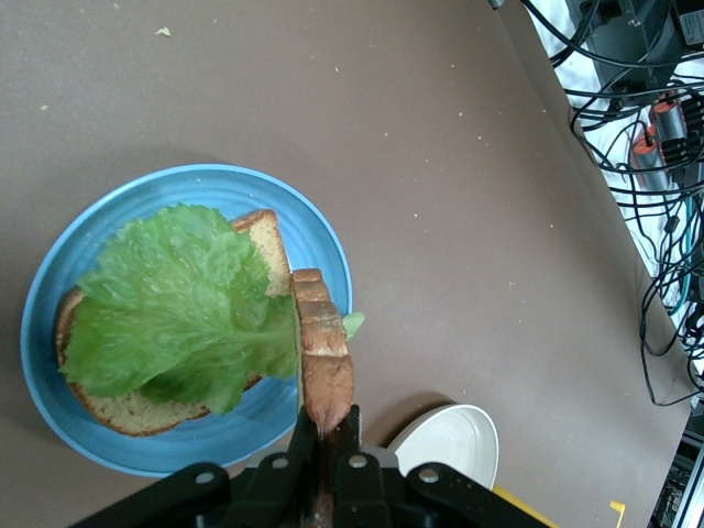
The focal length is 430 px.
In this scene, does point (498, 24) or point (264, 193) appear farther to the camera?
point (498, 24)

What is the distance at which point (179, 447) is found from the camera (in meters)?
0.277

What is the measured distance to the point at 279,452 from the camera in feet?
0.409

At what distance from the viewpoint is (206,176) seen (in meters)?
0.249

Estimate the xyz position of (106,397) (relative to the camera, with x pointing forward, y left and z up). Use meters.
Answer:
(0.237, 0.140, -0.072)

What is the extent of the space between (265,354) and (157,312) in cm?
6.6

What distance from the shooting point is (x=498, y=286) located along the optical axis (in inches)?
18.95

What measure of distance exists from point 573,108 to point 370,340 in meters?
0.378

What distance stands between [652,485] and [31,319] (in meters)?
1.301

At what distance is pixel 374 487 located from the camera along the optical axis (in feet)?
0.336

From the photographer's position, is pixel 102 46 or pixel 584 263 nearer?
pixel 102 46

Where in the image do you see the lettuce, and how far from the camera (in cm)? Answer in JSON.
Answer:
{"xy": [182, 314], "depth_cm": 22.8}

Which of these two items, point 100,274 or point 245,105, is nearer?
point 100,274

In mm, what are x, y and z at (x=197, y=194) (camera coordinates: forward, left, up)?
(255, 95, 45)

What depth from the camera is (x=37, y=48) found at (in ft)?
0.689

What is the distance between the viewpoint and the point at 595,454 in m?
0.759

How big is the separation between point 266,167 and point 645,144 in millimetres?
601

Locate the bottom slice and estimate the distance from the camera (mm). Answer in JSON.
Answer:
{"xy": [121, 409], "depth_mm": 244}

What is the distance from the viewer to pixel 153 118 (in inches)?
9.69
